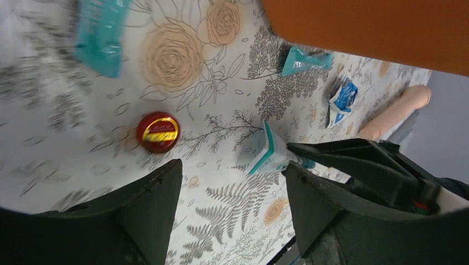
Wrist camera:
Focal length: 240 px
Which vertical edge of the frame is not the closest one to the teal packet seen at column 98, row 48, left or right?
Right.

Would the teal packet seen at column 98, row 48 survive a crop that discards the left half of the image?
No.

